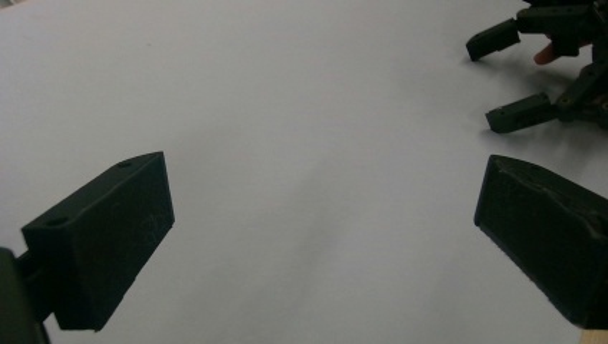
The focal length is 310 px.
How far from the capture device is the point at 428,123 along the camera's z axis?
0.827 feet

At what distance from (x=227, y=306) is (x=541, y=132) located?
0.913 ft

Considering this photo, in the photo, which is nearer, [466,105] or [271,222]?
[271,222]

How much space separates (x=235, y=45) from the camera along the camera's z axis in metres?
0.284

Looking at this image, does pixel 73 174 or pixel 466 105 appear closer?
pixel 73 174

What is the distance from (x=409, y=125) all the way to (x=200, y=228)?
0.574 feet

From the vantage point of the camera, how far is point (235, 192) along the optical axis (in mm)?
206

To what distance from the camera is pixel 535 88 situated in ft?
0.947

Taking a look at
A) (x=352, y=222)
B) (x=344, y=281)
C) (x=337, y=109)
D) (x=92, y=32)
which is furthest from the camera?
(x=92, y=32)

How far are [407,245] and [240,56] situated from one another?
0.210 metres

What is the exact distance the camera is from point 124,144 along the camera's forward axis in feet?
0.717

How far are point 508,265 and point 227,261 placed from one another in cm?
17.6

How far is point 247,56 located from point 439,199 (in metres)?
0.200

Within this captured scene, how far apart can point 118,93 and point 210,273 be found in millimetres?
164

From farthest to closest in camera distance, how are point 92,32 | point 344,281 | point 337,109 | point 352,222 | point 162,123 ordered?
point 92,32 → point 337,109 → point 162,123 → point 352,222 → point 344,281

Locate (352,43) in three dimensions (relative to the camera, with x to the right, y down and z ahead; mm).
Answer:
(46, -124, 298)

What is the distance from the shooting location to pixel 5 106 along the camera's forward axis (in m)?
0.226

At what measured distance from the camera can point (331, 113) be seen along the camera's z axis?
249 millimetres

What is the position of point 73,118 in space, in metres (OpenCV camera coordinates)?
(-0.169, -0.040, 0.226)

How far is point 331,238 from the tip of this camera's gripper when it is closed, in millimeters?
100

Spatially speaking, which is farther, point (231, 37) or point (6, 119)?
point (231, 37)

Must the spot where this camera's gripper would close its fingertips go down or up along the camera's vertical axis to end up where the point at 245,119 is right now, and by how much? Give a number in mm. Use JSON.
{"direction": "up", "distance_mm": 36}

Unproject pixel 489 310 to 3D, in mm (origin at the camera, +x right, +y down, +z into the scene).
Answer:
(109, 81, 181)

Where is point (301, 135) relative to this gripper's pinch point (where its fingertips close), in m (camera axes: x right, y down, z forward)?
(-0.006, -0.023, 0.128)

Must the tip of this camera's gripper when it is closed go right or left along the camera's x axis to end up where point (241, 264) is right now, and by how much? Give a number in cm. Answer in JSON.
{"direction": "left", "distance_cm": 4.1}

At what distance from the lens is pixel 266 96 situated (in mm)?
254

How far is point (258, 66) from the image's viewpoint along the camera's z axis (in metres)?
0.271
